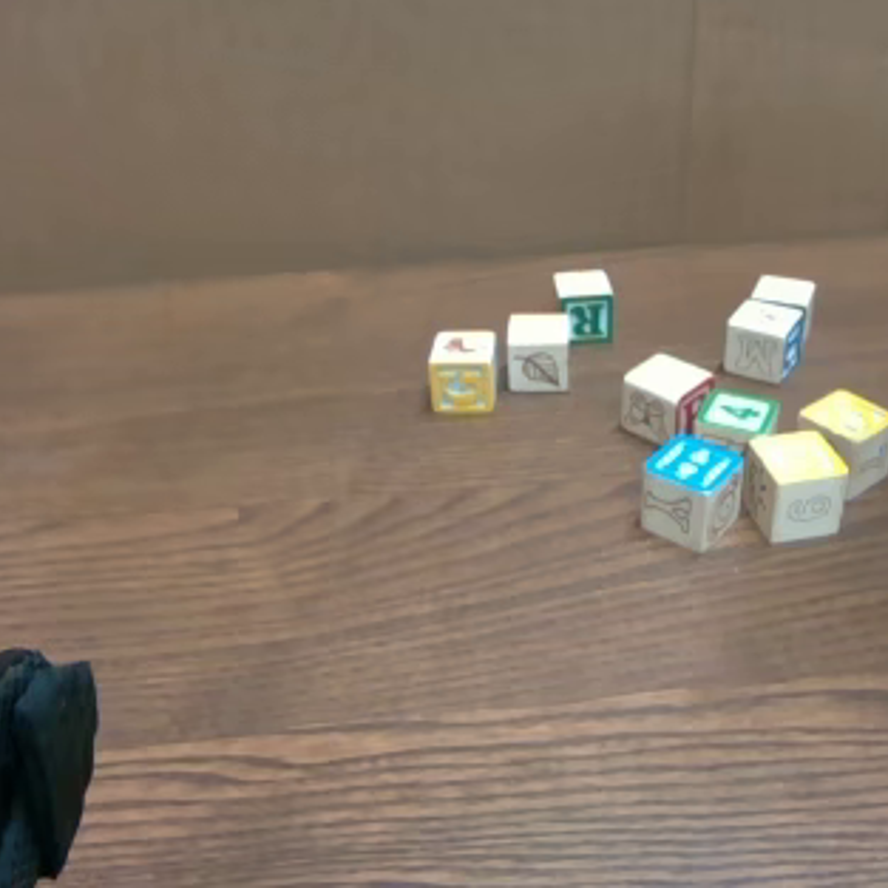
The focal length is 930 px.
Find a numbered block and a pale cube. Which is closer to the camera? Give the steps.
Numbered block: pixel (696, 466), depth: about 35.9 cm
Pale cube: pixel (665, 381), depth: about 42.0 cm
Comparison: 35.9 < 42.0
Closer: numbered block
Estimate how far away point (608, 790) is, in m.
0.27
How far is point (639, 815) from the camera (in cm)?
26.6
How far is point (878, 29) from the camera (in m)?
0.57
